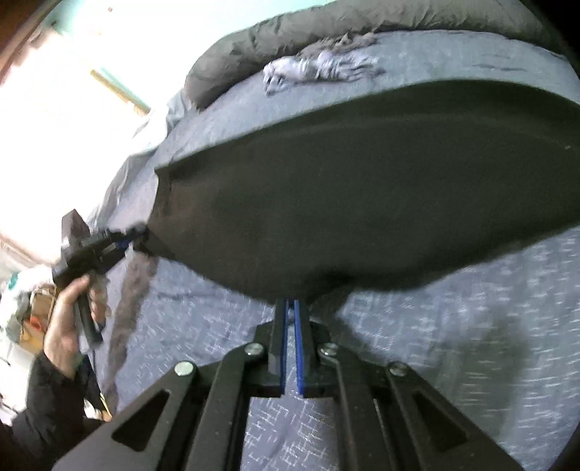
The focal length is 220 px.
| the spot at pixel (190, 318) / the black garment near (362, 181) distance | 20.2 cm |
| more distant: the black garment near (362, 181) or the spot at pixel (190, 318) | the spot at pixel (190, 318) |
| 3D distance between the spot at pixel (116, 292) and the spot at pixel (355, 204) | 43.4 cm |
| true distance the spot at pixel (427, 292) to the spot at pixel (360, 112) | 17.3 cm |
| lens-to-spot at pixel (355, 204) distance | 14.5 cm |
| the spot at pixel (379, 125) distance to camera | 16.1 cm |
